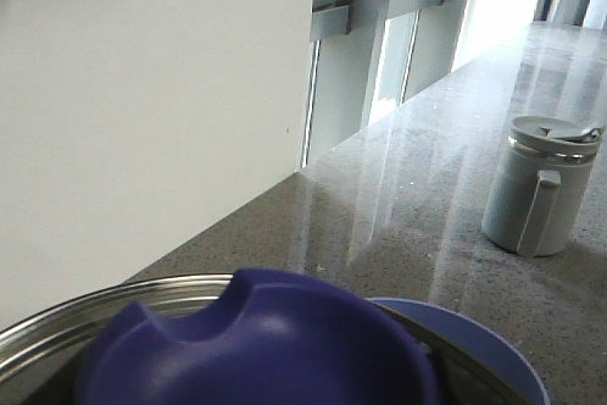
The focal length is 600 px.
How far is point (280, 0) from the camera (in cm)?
60.4
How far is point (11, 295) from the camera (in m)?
0.414
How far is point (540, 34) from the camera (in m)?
1.815
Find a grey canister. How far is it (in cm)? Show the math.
Position in the image: (546, 162)
Edges: (517, 252), (560, 120)
Apparent size = √((560 − 517)² + (252 − 120)²) = 139 px
Physical size ≈ 14.3 cm
Distance = focal length × physical size / apparent size = 600 × 14.3 / 139 = 61.7 cm
